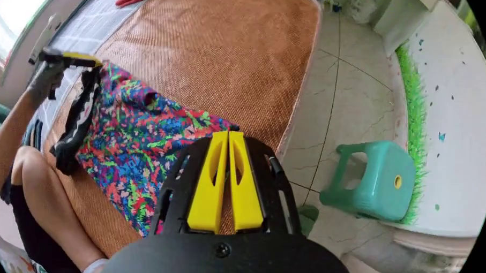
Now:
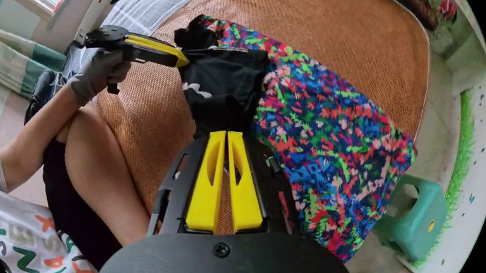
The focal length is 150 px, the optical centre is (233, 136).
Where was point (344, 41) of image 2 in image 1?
[201, 46]
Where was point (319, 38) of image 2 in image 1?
[178, 52]
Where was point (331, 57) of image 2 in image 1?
[185, 65]
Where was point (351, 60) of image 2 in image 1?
[204, 60]
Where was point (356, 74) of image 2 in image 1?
[206, 70]
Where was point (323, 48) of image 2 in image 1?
[179, 60]
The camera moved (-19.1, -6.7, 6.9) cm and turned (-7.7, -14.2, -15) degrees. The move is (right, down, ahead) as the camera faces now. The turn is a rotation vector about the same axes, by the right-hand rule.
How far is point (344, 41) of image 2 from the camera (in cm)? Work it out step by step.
Match in image 1: (201, 46)
Lens distortion: too large to triangulate
Depth: about 25.4 cm
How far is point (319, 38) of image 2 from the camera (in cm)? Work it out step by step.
Match in image 1: (178, 52)
Lens distortion: too large to triangulate
Depth: about 27.1 cm
